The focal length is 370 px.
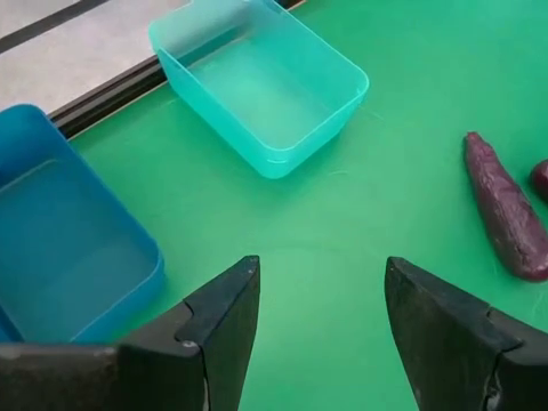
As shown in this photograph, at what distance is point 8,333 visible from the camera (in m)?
0.267

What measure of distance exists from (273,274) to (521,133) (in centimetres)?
32.6

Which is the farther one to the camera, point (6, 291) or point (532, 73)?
point (532, 73)

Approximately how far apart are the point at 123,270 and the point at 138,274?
13 millimetres

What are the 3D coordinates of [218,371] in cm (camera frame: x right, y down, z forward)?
(-1.0, 3.0, 6.6)

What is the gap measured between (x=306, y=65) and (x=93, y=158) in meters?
0.230

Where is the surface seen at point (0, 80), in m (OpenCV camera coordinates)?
(-0.933, -0.427, 1.265)

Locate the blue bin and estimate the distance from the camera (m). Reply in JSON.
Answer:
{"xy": [38, 241], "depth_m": 0.305}

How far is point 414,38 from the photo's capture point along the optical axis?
0.457m

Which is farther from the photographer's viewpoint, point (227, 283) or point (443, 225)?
point (443, 225)

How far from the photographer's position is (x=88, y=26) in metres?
1.400

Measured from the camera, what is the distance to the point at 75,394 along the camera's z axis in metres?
0.037

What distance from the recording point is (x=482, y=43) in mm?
465

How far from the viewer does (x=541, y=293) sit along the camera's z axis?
33.3 centimetres

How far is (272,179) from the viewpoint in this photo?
0.355 meters

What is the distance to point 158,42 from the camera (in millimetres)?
345

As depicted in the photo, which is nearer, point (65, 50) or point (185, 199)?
point (185, 199)

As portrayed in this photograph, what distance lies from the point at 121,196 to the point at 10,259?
0.319 feet
